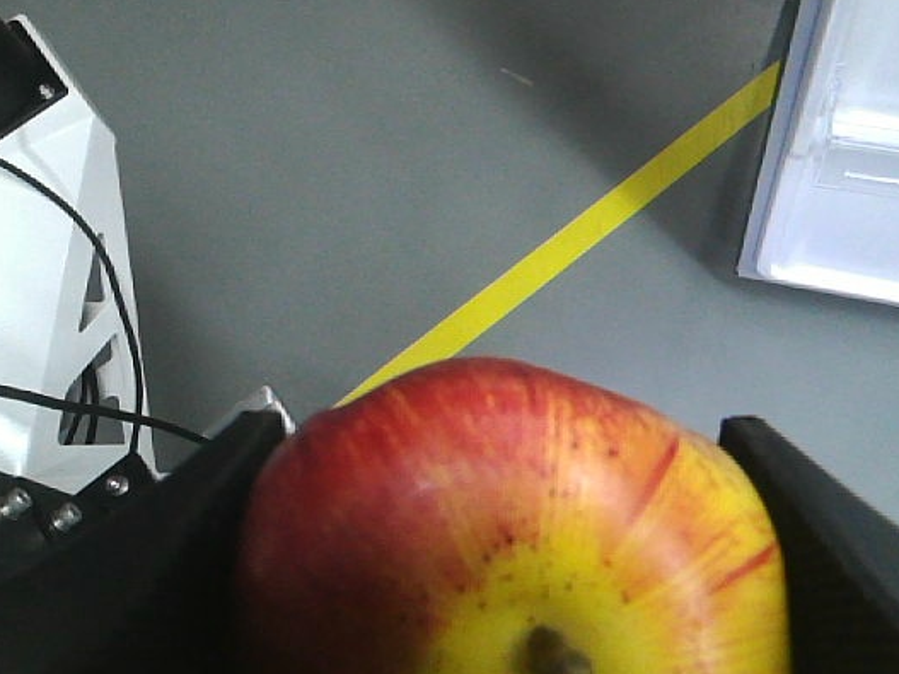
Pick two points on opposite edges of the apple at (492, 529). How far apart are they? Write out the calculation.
Actual size ≈ 6.1 cm
Edges: (243, 529), (771, 529)
Size in pixels = 771 - 243 = 528 px
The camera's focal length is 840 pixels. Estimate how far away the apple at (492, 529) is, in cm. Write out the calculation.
Depth = focal length * actual size / size in pixels = 840 * 6.1 / 528 = 9.7 cm
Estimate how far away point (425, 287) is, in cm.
126.1
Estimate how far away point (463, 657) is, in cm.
8.5
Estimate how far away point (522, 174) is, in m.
1.337
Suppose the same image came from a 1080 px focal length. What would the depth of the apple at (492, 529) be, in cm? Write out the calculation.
Depth = focal length * actual size / size in pixels = 1080 * 6.1 / 528 = 12.5 cm
